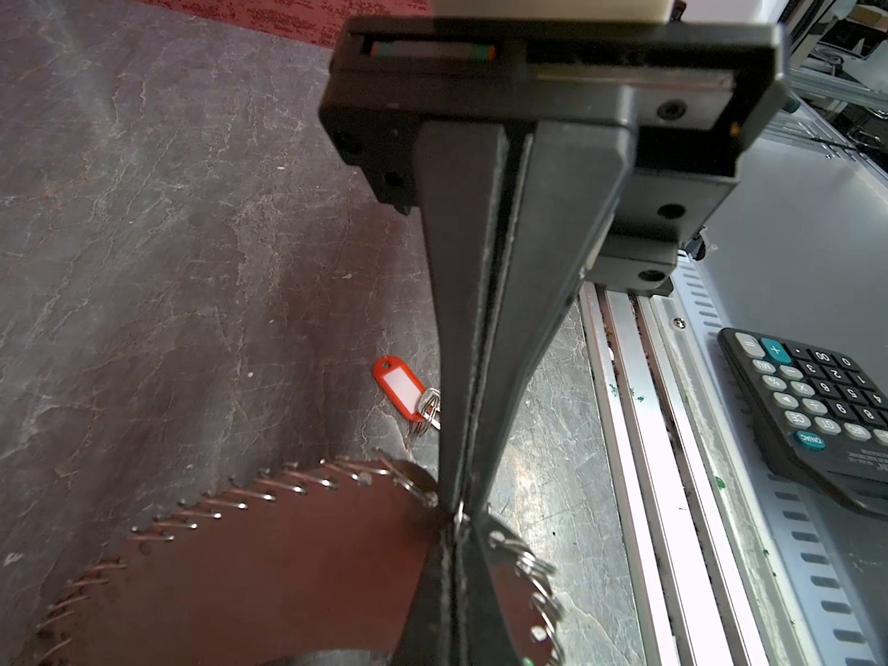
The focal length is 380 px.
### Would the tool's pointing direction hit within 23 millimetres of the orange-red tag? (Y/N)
N

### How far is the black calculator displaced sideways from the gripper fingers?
From here, 245 millimetres right.

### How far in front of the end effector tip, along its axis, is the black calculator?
Close to 118 millimetres.

